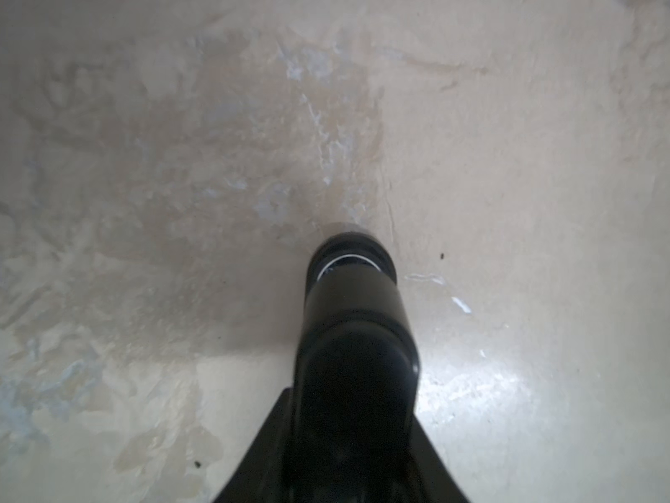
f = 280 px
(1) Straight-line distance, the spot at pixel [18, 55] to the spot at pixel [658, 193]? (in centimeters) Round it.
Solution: 26 centimeters
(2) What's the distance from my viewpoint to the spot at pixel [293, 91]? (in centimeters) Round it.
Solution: 11 centimeters
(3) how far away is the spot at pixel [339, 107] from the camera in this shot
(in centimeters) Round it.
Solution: 11 centimeters
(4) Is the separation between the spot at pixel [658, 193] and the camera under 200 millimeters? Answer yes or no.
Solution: yes
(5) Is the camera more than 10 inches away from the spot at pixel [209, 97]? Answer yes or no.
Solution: no
